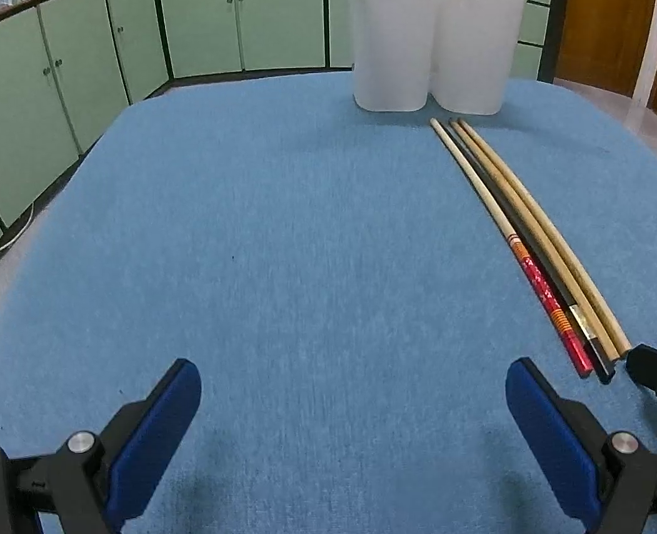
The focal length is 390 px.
| far object point [434, 302] vs point [452, 416] | Point [434, 302] |
| estimated 3D distance, point [556, 23] to point [434, 302] | 200.1 cm |
| point [556, 23] camera distance | 135.9 cm |
